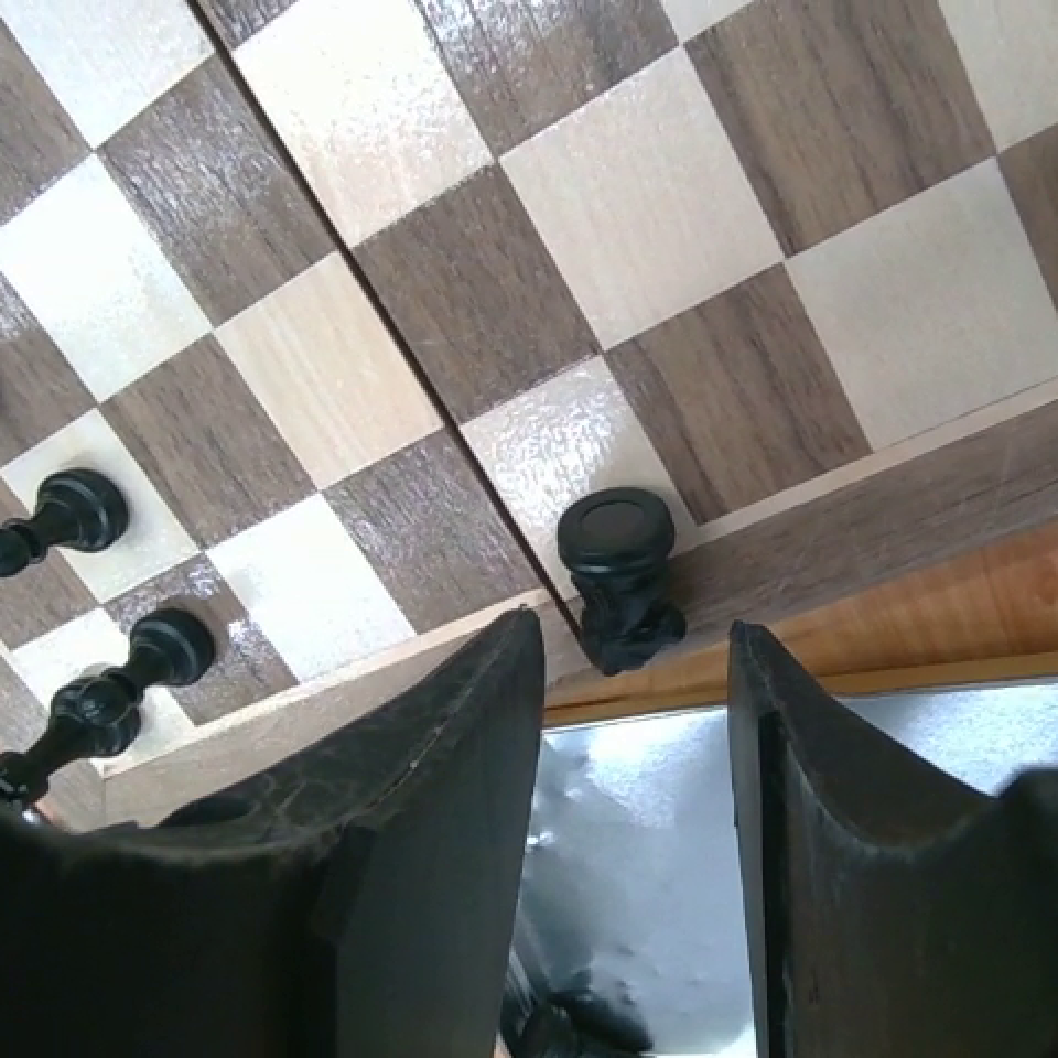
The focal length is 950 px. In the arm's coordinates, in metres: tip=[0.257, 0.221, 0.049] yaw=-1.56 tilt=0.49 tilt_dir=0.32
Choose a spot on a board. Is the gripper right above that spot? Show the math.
Board: at (869, 274)
Going straight down, the gripper lands at: (633, 634)
Gap right in the image ≈ 0.033 m
Gap up in the image ≈ 0.055 m
Image right, in the arm's axes = (cos(yaw), sin(yaw)) = (cos(-1.56), sin(-1.56)) = (0.011, -1.000)
Image up, in the arm's axes = (-sin(yaw), cos(yaw)) = (1.000, 0.011)
Move = gap right · image right + gap up · image up = 0.033 · (0.011, -1.000) + 0.055 · (1.000, 0.011) = (0.055, -0.032) m
Target = tip + move = (0.257, 0.221) + (0.055, -0.032) = (0.312, 0.189) m
Distance to move = √(0.055² + (-0.032)²) = 0.064 m
Lined up (within 0.02 m)? 0.064 ≥ 0.02, so no
